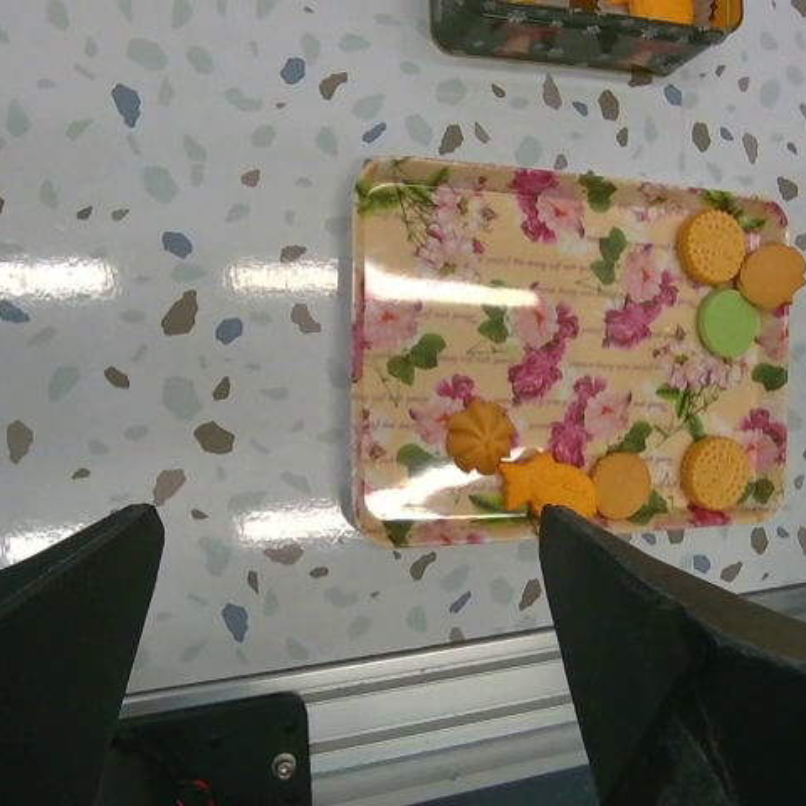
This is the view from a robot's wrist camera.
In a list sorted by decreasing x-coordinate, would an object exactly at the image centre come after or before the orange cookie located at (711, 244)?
After
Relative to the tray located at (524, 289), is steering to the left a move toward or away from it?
Away from
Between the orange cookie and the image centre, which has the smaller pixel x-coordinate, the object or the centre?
The centre
